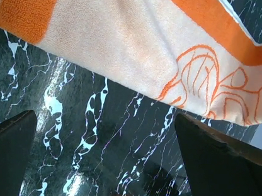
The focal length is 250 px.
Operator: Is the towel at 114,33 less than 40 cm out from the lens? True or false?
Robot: True.
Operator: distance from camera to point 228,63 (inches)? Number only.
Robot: 17.2
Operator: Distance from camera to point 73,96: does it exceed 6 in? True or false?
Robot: True.
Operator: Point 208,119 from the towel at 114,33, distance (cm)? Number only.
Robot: 35.5
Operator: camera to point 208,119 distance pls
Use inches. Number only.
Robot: 20.4
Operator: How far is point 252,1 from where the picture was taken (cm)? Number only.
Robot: 44.9
